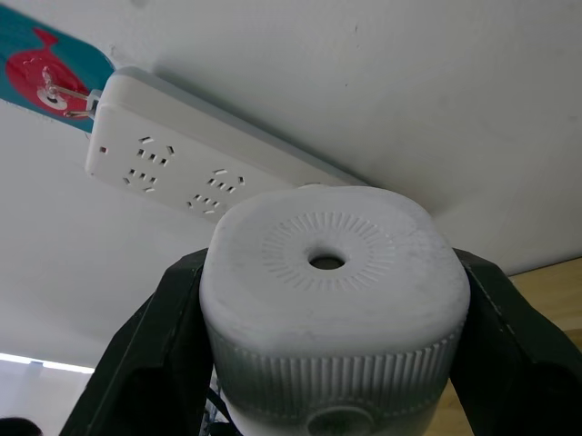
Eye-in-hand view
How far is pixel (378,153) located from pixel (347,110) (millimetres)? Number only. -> 40
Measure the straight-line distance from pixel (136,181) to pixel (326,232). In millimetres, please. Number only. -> 185
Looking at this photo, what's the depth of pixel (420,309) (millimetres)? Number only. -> 64
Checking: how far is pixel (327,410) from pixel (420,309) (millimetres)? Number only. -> 25
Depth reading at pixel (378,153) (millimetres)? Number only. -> 228
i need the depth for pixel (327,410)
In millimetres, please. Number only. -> 64
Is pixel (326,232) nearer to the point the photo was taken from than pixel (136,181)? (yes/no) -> Yes
